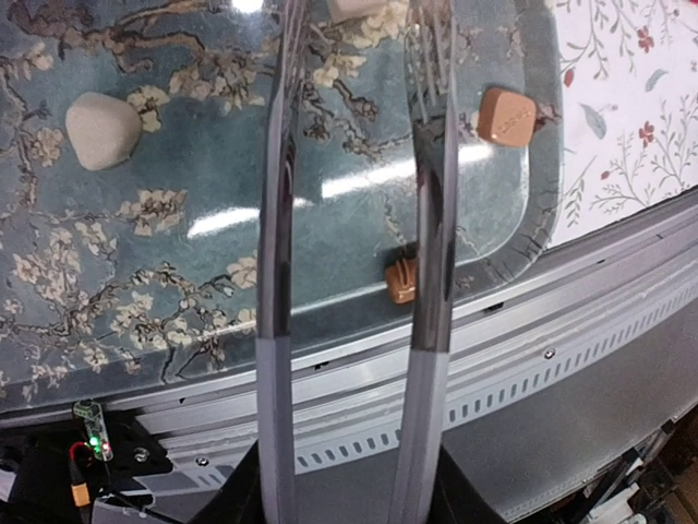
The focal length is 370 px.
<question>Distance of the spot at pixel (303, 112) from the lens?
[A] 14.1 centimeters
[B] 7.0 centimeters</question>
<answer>[A]</answer>
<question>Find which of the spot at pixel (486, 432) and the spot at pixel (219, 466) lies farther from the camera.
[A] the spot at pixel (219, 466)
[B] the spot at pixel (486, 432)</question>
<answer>[B]</answer>
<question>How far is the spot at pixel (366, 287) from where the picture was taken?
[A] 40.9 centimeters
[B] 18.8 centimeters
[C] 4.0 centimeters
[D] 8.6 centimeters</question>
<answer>[B]</answer>
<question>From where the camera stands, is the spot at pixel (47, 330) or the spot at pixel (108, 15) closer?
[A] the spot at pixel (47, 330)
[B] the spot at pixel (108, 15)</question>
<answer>[B]</answer>
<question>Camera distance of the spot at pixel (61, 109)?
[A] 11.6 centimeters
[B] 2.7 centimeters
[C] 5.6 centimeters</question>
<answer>[A]</answer>
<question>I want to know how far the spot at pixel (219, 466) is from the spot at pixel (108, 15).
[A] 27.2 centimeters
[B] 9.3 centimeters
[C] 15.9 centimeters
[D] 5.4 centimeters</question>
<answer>[C]</answer>
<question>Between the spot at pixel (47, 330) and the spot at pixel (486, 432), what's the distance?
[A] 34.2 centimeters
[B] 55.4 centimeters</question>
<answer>[A]</answer>
